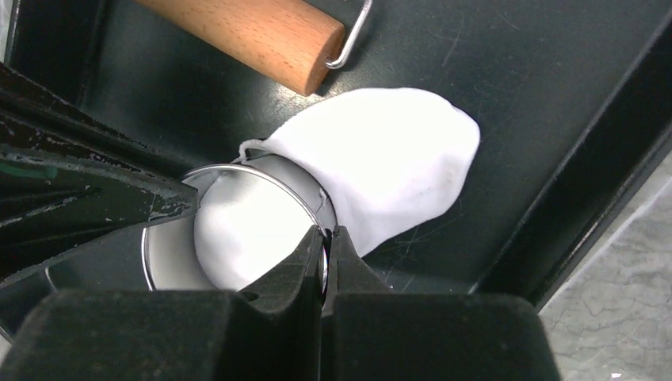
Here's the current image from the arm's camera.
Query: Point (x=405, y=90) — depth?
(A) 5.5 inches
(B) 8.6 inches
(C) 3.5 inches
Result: A
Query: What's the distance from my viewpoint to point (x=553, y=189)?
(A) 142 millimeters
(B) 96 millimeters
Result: A
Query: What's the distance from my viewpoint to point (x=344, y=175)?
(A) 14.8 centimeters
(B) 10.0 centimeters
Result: A
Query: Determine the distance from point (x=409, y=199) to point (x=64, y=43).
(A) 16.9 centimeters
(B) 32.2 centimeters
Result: A
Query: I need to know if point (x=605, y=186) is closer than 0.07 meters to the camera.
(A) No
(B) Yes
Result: A
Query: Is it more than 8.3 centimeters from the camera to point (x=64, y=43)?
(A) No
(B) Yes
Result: B
